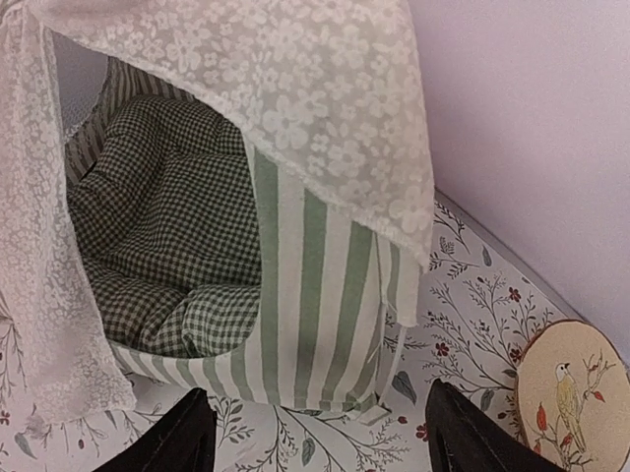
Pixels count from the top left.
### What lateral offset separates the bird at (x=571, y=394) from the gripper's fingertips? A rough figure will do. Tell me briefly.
Just about 269 millimetres to the right.

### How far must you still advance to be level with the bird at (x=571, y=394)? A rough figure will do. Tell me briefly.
About 96 millimetres along the axis.

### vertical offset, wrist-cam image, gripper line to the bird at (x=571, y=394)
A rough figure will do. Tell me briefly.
175 millimetres down in the tool frame.

